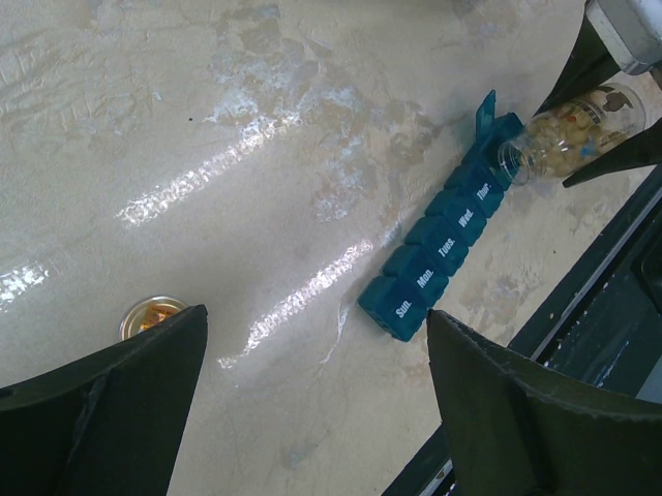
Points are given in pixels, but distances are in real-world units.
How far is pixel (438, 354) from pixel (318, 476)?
176 millimetres

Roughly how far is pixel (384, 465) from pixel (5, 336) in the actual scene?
238 millimetres

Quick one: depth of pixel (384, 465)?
280 millimetres

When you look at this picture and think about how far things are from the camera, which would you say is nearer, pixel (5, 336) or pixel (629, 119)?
pixel (5, 336)

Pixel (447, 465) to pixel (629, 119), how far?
284 millimetres

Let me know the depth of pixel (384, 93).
294 millimetres

